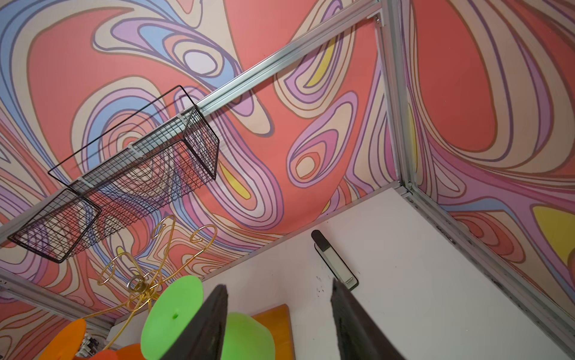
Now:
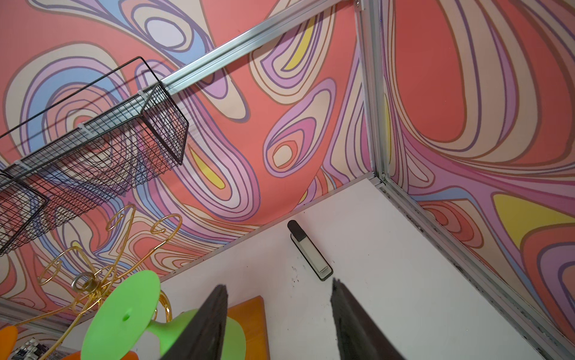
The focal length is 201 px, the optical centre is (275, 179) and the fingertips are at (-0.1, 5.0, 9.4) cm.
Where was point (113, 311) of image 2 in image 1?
[164, 310]
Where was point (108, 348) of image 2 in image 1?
[162, 341]
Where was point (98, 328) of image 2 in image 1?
[152, 324]
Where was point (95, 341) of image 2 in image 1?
[151, 335]
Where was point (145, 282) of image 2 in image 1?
[190, 285]
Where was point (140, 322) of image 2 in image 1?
[185, 320]
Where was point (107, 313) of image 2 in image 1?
[159, 312]
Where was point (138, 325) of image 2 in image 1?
[184, 323]
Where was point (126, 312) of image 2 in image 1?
[175, 311]
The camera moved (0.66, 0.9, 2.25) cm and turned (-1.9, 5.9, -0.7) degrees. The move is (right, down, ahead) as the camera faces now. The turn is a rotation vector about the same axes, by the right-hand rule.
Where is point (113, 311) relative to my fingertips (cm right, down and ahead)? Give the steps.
Same point in image 1: (164, 310)
Lens distortion: small
With the camera's turn undone = (164, 310) rotated by (1.9, -5.9, 0.7) degrees = (136, 307)
Parallax in x = 136 - 113 = 23 px
Pixels from centre = 136 - 275 = -139 px
Depth = (focal length * move right - pixels from centre * move ahead) / parallax = (201 * 0.66 - (-139) * 2.25) / 23 = (132.66 - (-312.75)) / 23 = 445.41 / 23 = 19.4 cm
Right of the camera ≈ -15.6 cm
Down from the camera ≈ 11.9 cm
Offset = (right, down, depth) - fingertips = (-15.6, 11.9, 19.4) - (-0.1, 5.0, 9.4) = (-15.5, 6.9, 10.0) cm
Between the fingers? no
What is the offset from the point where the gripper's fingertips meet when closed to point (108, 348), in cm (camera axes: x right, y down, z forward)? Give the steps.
Same point in image 1: (162, 341)
Lens distortion: small
With the camera's turn undone = (162, 341) rotated by (1.9, -5.9, 0.7) degrees = (134, 339)
Parallax in x = 134 - 108 = 26 px
Pixels from centre = 134 - 275 = -141 px
Depth = (focal length * move right - pixels from centre * move ahead) / parallax = (201 * 0.66 - (-141) * 2.25) / 26 = (132.66 - (-317.25)) / 26 = 449.91 / 26 = 17.3 cm
Right of the camera ≈ -14.4 cm
Down from the camera ≈ 13.6 cm
Offset = (right, down, depth) - fingertips = (-14.4, 13.6, 17.3) - (-0.1, 5.0, 9.4) = (-14.3, 8.6, 7.9) cm
Between the fingers? no
